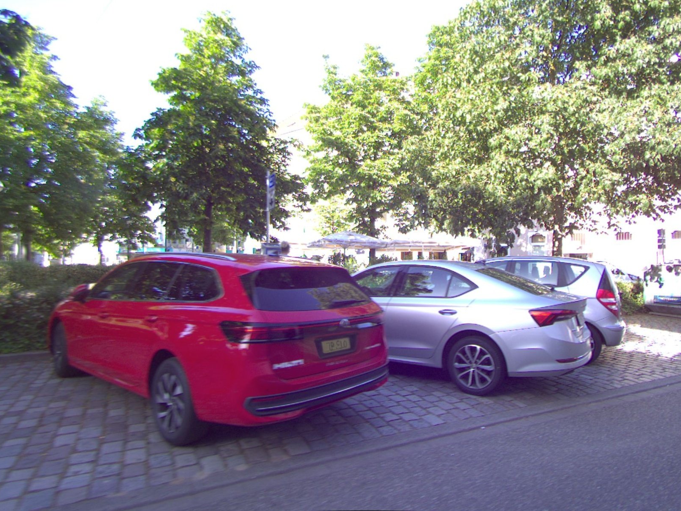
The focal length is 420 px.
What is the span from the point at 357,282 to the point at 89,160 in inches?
1055

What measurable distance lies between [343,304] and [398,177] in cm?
1533

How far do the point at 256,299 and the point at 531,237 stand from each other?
33889 mm

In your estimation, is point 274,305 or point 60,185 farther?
point 60,185

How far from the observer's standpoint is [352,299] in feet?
11.7

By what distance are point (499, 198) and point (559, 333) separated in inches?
263

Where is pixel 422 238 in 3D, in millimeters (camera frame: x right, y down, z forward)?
(3592, -694, 17988)

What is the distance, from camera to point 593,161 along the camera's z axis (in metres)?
8.95

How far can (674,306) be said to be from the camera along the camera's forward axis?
11.6 meters

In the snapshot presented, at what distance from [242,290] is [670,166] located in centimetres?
918

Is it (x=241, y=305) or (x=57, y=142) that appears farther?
(x=57, y=142)

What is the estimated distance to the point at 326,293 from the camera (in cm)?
333

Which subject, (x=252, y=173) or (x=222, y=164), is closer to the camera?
(x=222, y=164)

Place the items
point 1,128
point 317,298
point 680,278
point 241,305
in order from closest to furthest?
point 241,305
point 317,298
point 680,278
point 1,128

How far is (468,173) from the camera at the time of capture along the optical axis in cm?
1016

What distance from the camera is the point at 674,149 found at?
304 inches

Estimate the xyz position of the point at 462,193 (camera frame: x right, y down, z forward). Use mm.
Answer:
(3110, -1500, 10474)

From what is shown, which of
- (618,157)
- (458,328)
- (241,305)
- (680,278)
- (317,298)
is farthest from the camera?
(680,278)

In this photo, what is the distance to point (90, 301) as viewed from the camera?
463 cm

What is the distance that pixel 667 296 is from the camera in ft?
38.2

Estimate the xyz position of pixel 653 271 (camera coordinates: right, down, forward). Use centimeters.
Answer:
(945, 46, 1204)

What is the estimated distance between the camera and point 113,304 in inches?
163

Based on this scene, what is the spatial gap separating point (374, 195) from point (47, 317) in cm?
1393
